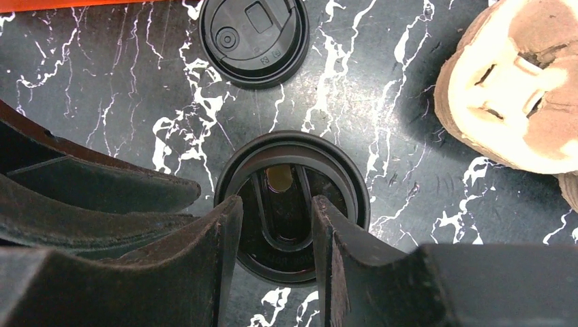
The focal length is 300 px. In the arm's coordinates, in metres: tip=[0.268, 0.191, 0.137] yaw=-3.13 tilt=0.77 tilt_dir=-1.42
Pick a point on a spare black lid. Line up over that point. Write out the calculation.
Spare black lid: at (255, 37)
Going straight down, the gripper lands at: (277, 197)
Gap right in the image ≈ -0.028 m
Gap up in the image ≈ 0.106 m
Image right, in the arm's axes = (cos(yaw), sin(yaw)) = (cos(-3.13), sin(-3.13)) = (-1.000, -0.012)
Image up, in the arm's axes = (-sin(yaw), cos(yaw)) = (0.012, -1.000)
Move = gap right × image right + gap up × image up = -0.028 × (-1.000, -0.012) + 0.106 × (0.012, -1.000) = (0.029, -0.106) m
Target = tip + move = (0.268, 0.191) + (0.029, -0.106) = (0.297, 0.085) m
Distance to move = √(0.029² + (-0.106)²) = 0.110 m
Lined up before the move (within 0.02 m)? 0.110 ≥ 0.02, so no
